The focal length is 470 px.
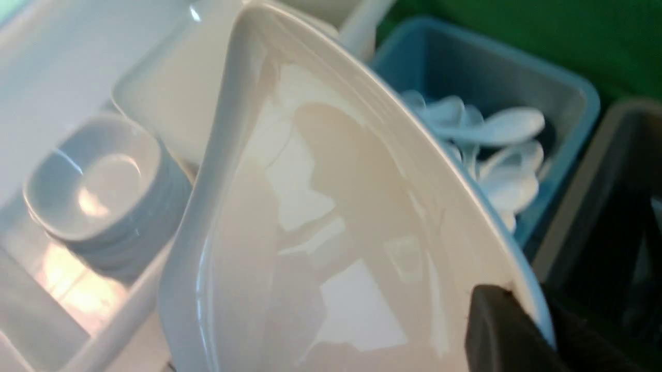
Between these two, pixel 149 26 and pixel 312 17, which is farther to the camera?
pixel 149 26

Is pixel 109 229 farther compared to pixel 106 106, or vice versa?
pixel 106 106

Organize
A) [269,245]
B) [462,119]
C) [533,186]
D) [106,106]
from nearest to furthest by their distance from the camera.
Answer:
1. [269,245]
2. [533,186]
3. [462,119]
4. [106,106]

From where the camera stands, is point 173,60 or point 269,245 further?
point 173,60

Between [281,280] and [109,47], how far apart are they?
61.6 centimetres

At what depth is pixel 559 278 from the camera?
0.42m

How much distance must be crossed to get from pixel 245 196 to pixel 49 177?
13.72 inches

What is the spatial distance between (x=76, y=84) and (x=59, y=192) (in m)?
0.28

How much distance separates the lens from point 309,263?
18.3cm

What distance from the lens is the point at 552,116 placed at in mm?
488

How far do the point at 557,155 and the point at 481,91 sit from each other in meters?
0.15

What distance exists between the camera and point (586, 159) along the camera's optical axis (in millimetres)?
423

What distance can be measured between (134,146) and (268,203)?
1.021 ft

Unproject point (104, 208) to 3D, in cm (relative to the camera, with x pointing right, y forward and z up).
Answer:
(-21.6, 43.2, -1.3)

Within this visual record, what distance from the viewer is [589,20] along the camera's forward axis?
428mm

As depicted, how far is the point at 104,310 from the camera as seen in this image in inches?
20.35

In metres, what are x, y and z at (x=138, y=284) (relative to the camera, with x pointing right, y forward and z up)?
(-0.165, 0.384, -0.073)

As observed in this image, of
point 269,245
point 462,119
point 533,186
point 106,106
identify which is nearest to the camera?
point 269,245

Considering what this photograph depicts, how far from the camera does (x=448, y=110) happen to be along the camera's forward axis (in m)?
0.50

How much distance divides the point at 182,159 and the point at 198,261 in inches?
12.87

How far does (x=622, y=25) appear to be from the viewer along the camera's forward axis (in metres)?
0.41

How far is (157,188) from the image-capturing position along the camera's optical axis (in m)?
0.44

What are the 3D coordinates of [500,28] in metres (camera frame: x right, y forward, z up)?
(0.165, 0.487, 0.172)
